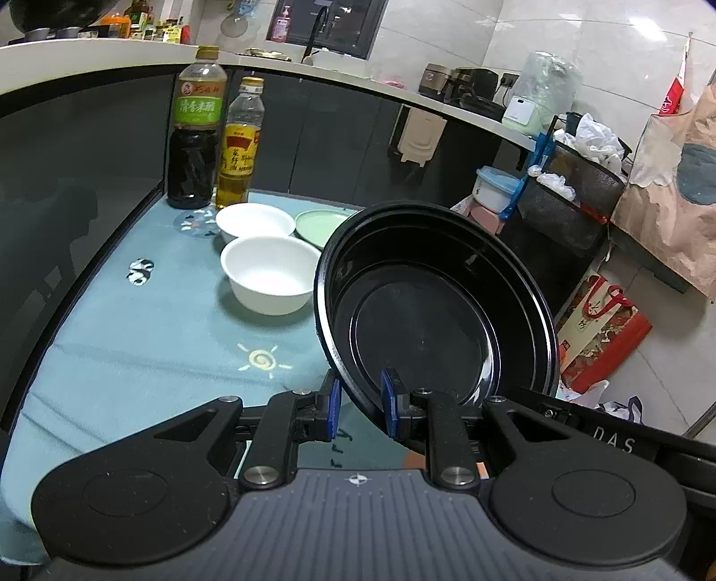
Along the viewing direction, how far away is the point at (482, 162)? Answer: 64.2 inches.
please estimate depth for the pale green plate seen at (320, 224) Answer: Looks like 20.6 inches.
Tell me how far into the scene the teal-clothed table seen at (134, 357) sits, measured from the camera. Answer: I'd estimate 9.6 inches.
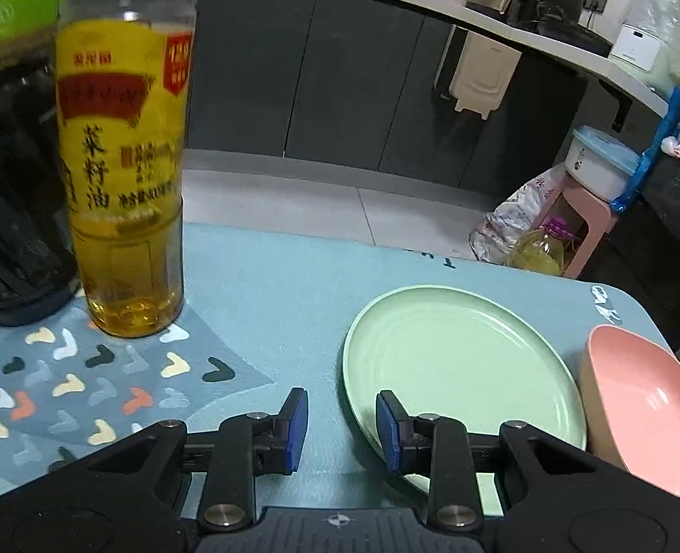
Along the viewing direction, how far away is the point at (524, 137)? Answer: 51.3 inches.
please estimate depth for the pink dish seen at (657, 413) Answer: Looks like 8.2 inches.
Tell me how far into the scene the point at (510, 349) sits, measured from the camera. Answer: I'd estimate 8.8 inches.
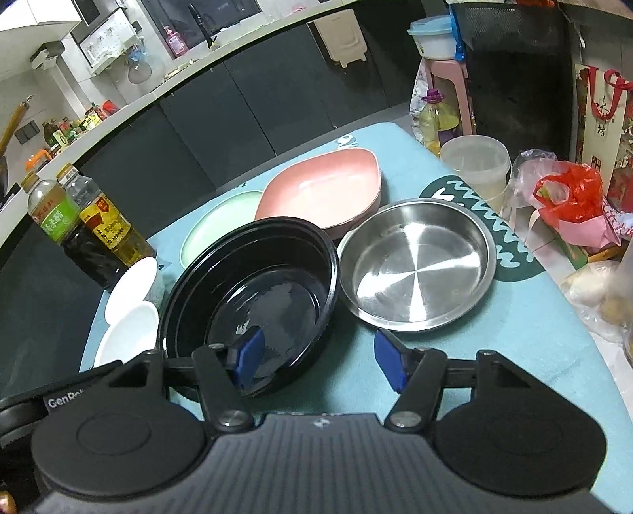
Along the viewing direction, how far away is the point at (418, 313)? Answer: 7.7 inches.
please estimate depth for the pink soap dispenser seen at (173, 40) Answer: Looks like 50.4 inches.
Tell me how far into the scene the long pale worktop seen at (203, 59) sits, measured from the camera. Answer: I'd estimate 40.7 inches.
